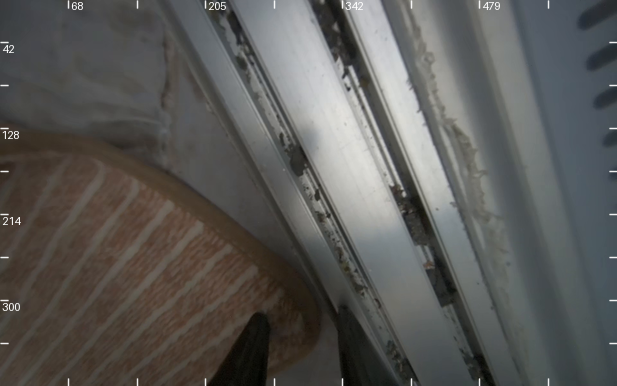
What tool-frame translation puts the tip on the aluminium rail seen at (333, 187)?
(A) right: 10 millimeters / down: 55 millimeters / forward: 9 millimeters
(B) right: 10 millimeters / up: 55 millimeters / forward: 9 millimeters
B
